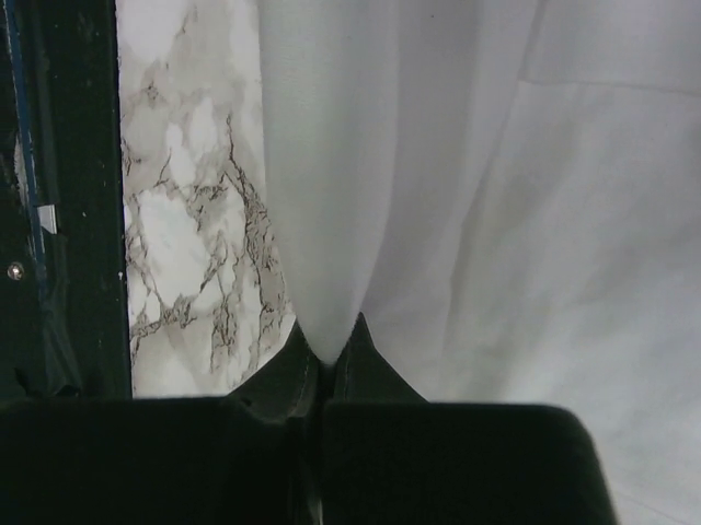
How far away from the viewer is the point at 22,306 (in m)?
0.26

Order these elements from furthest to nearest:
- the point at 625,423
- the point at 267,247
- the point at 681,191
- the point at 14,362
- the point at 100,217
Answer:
the point at 14,362
the point at 100,217
the point at 267,247
the point at 625,423
the point at 681,191

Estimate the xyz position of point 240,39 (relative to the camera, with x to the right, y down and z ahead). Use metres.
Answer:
(-0.045, -0.089, 0.169)

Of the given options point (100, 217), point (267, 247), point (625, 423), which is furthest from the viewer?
point (100, 217)

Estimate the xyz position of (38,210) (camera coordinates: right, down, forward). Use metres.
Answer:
(-0.174, -0.030, 0.234)

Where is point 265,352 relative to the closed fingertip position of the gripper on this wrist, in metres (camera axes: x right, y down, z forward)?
(-0.036, 0.022, 0.056)

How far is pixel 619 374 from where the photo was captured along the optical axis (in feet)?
0.49

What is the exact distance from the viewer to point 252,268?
196 mm

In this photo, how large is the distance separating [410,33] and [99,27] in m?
0.14

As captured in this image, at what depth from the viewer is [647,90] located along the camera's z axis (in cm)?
12.6

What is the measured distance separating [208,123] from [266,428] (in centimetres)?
17.0

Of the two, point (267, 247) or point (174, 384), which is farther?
point (174, 384)

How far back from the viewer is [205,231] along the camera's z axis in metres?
0.20

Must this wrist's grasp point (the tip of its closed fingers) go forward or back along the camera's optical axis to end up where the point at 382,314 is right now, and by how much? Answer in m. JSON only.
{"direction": "forward", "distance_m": 0.028}

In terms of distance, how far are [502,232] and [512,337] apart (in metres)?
0.04

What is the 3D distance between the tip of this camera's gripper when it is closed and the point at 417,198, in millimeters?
54

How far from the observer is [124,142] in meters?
0.20

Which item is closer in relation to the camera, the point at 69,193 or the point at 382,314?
the point at 382,314

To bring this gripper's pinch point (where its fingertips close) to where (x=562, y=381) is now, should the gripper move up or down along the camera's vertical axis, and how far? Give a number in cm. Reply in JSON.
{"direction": "down", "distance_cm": 2.4}

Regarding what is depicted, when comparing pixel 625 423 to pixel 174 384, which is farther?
pixel 174 384

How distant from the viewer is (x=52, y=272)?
244 millimetres

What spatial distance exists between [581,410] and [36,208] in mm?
284

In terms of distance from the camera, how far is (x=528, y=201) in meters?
0.15

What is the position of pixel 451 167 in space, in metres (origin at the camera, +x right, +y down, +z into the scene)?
(0.035, -0.035, 0.154)

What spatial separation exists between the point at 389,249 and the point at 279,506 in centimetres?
11.9

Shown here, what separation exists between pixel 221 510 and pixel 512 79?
0.15 m

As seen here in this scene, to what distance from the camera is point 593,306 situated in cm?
14.7
